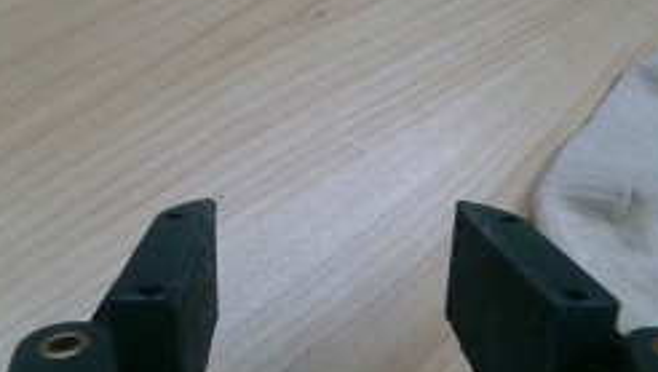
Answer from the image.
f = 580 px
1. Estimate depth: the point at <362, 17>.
About 225 millimetres from the camera.
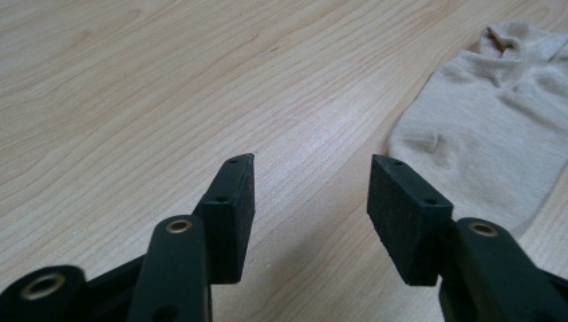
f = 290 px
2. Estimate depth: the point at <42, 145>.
About 168 millimetres from the camera.
